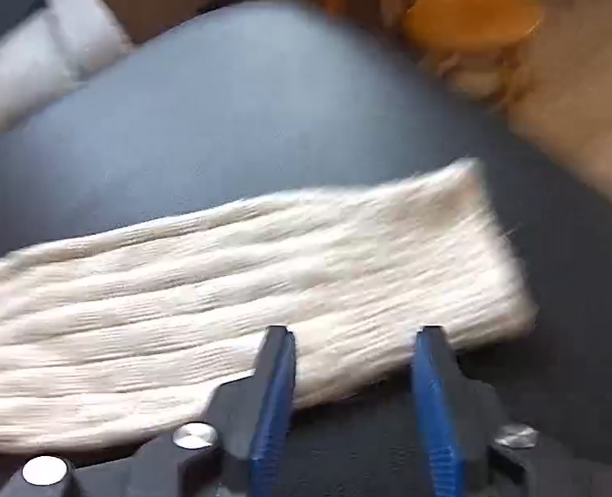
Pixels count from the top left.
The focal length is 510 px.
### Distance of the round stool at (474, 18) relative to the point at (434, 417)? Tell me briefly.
roughly 85.7 cm

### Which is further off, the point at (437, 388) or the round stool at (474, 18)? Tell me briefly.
The round stool at (474, 18) is deeper.

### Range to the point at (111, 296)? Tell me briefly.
Estimated at 22.6 cm.

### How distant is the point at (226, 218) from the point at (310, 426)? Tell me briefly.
Approximately 10.4 cm.

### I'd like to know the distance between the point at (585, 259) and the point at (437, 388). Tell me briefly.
Straight line: 12.2 cm.

